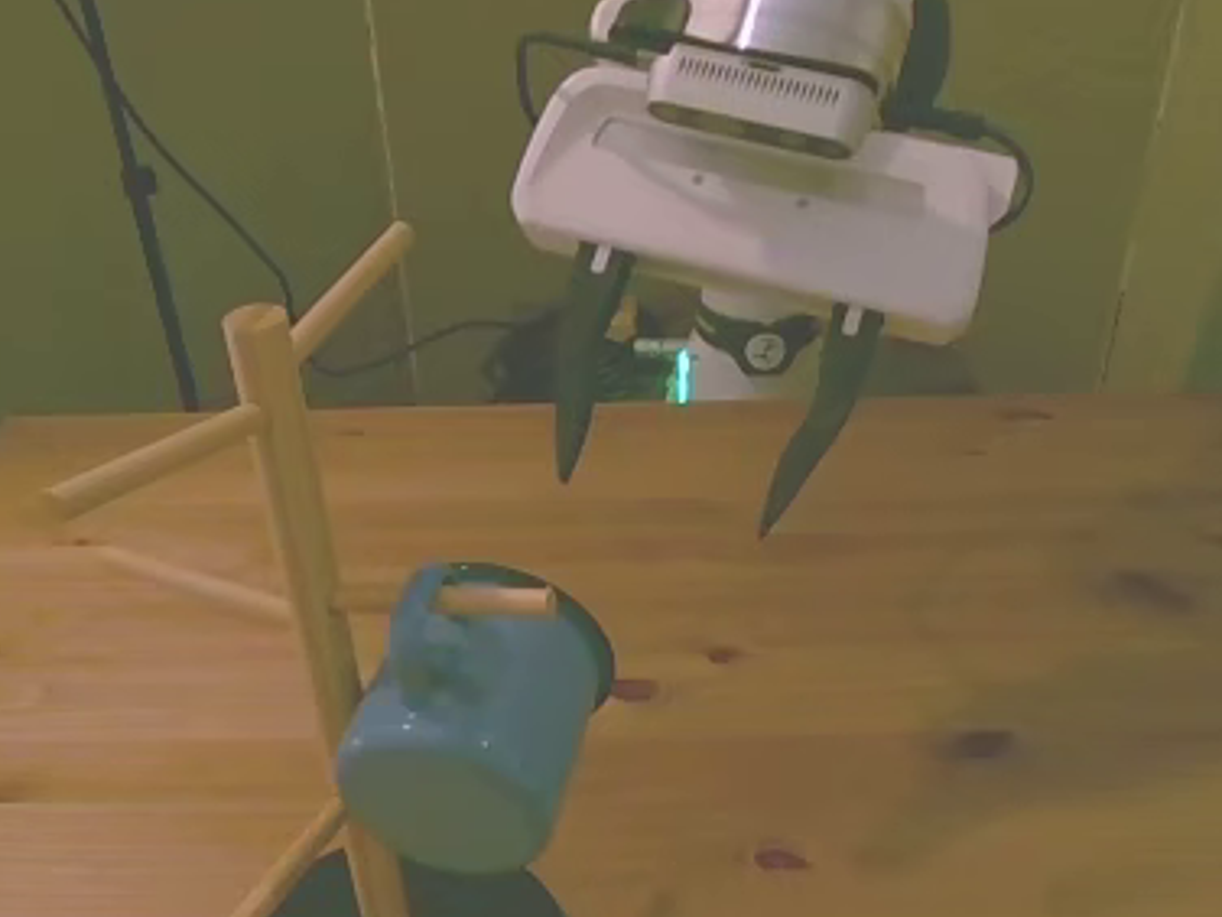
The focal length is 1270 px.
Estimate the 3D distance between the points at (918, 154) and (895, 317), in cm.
6.5
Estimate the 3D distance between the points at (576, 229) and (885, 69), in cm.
14.2
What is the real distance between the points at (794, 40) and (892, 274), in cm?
10.0
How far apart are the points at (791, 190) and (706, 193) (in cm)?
3.5
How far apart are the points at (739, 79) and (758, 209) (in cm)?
5.5
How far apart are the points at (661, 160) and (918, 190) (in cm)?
10.6
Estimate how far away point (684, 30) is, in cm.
52.4
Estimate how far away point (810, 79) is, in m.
0.513
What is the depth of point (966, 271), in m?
0.500
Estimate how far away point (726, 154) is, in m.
0.532
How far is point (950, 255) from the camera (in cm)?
50.3
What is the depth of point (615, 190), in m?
0.535
